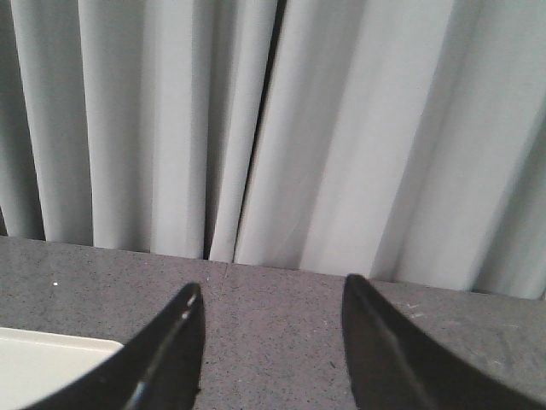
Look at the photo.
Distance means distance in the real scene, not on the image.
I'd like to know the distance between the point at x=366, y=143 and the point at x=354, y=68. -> roughly 11.1 centimeters
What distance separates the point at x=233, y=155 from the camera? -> roughly 62.5 centimeters
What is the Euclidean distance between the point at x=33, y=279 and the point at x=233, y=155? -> roughly 35.0 centimeters
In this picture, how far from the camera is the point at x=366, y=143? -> roughly 63.4 centimeters
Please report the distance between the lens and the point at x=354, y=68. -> roughly 59.9 centimeters
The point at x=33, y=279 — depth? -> roughly 63.1 centimeters
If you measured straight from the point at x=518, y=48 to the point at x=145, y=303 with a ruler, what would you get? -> roughly 62.4 centimeters
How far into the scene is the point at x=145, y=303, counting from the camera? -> roughly 61.3 centimeters
